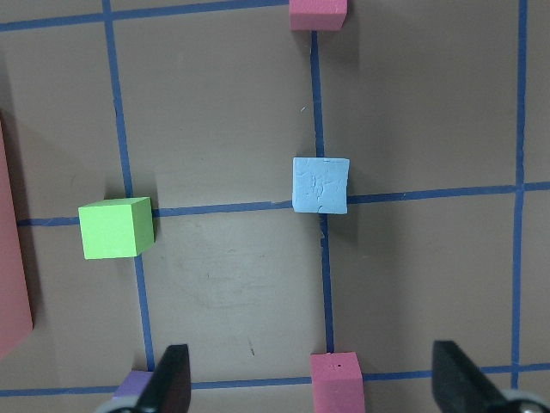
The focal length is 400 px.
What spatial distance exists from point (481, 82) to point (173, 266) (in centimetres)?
43.4

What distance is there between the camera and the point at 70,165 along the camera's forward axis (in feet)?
1.617

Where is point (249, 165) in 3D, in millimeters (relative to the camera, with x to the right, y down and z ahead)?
(-34, -52, 487)

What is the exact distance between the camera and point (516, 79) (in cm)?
46.2

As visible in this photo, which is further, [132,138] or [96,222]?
[132,138]

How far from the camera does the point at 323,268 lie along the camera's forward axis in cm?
50.3

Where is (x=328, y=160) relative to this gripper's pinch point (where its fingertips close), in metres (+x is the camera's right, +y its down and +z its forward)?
(0.042, -0.108, 0.265)

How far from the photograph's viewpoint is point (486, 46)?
1.504 feet

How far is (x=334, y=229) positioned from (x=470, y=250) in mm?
170

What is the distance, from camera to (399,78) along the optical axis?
18.38 inches

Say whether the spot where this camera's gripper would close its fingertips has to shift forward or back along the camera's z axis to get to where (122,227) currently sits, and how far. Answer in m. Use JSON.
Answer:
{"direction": "forward", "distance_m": 0.279}

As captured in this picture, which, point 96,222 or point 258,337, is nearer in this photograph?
point 96,222

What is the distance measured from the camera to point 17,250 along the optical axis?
19.75 inches

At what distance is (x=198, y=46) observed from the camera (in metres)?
0.468

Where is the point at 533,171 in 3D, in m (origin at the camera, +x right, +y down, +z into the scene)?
(0.307, -0.044, 0.477)

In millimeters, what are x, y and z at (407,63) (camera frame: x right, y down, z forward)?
(152, -169, 464)

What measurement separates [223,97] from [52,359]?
41.2 centimetres

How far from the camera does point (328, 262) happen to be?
1.645 ft

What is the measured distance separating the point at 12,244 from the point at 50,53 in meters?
0.237

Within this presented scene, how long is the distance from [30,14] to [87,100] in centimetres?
11.7

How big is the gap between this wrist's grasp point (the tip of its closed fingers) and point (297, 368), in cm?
39.3

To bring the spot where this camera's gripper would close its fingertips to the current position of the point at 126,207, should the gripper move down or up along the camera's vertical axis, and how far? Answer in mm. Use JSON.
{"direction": "up", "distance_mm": 58}

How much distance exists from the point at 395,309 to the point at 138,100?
0.410m

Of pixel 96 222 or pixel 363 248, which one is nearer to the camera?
pixel 96 222

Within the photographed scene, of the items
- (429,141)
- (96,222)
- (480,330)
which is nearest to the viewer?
(96,222)

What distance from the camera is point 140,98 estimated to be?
1.570 feet

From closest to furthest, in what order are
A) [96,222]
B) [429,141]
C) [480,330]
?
[96,222], [429,141], [480,330]
